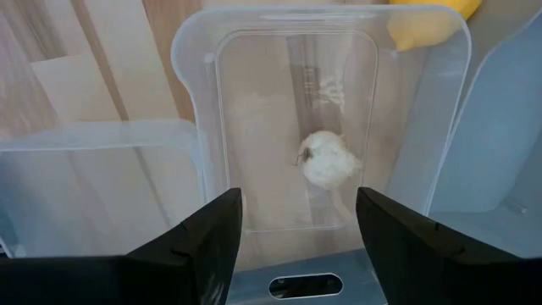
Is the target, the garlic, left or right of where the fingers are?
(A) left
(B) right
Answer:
(B) right
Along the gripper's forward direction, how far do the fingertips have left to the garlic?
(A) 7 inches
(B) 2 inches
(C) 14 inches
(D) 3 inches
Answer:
(D) 3 inches
